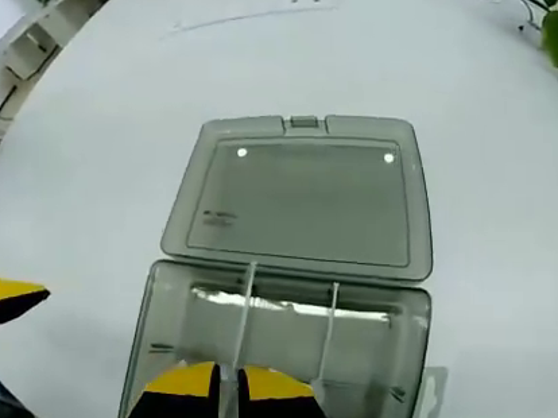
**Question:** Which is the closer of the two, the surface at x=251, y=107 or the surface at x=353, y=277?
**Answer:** surface at x=353, y=277

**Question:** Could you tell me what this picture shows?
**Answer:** A gripper with yellow and black fingers is reaching over an open, see-through grey plastic box on a white surface.

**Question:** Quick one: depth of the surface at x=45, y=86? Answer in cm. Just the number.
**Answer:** 46.6

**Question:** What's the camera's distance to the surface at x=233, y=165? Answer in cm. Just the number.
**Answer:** 20.4

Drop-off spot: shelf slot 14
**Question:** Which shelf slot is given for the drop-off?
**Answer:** Slot 14.

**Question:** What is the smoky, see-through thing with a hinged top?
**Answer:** It's an open plastic storage box with compartments.

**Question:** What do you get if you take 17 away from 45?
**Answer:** Taking 17 away from 45 leaves 28.

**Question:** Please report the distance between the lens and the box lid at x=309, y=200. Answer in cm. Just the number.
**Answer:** 18.4

